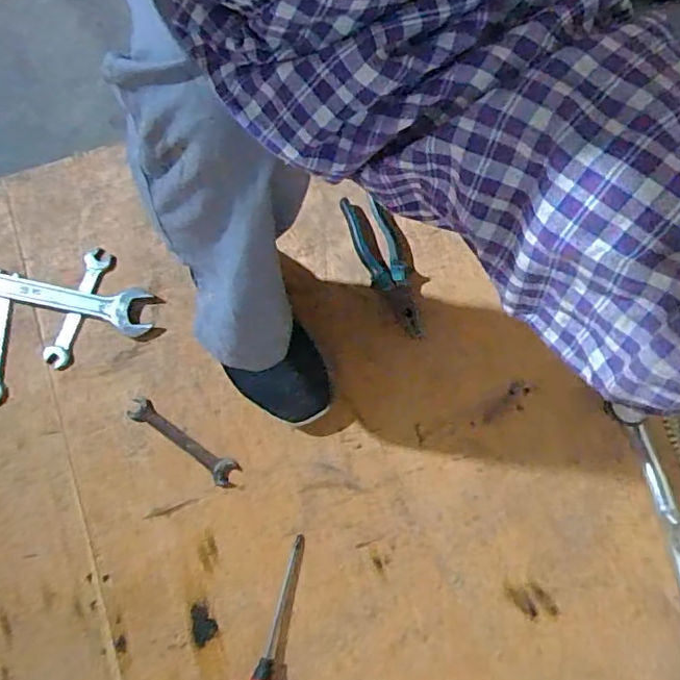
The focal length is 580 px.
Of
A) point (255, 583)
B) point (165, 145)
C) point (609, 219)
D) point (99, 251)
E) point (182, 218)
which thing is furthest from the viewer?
point (99, 251)

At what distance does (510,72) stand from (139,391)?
0.58m

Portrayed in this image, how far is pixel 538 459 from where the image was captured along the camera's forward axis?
2.199 ft

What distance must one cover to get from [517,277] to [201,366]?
1.703 ft

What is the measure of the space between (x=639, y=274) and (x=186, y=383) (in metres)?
0.57

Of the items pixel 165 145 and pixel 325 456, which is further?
pixel 325 456

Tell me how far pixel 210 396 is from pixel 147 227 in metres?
0.23

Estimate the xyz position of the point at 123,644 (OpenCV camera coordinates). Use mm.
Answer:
(-222, 309, 634)

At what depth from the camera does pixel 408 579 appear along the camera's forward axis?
643 mm

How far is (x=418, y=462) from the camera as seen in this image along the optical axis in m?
0.67

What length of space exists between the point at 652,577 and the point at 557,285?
0.56 meters

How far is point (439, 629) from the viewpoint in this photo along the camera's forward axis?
63.4 centimetres

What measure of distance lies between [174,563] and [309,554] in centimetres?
14.2

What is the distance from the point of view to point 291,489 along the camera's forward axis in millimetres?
657

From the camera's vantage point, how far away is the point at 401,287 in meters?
0.72

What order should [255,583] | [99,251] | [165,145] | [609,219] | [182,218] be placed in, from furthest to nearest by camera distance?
[99,251] → [255,583] → [182,218] → [165,145] → [609,219]

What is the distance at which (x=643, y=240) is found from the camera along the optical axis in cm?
18.6

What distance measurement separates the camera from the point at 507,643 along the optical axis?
2.065ft

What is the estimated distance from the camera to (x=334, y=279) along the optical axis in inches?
28.51

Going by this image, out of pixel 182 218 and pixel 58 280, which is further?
pixel 58 280

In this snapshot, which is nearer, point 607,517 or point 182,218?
point 182,218

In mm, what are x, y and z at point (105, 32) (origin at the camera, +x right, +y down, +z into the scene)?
(-360, -472, 844)

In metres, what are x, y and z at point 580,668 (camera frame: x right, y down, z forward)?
(0.245, 0.330, 0.625)
